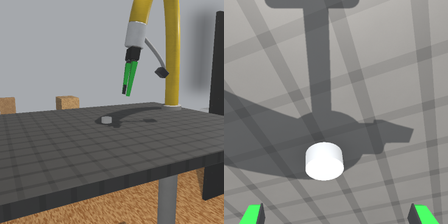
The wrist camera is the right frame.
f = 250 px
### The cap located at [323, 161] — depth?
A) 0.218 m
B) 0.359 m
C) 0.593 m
A

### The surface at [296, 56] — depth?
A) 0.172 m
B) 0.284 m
A

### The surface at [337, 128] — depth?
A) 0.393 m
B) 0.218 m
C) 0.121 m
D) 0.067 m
B

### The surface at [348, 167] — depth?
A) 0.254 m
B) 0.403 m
A

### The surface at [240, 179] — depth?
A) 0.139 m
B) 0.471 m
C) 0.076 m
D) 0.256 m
D

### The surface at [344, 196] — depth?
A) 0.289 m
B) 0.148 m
A

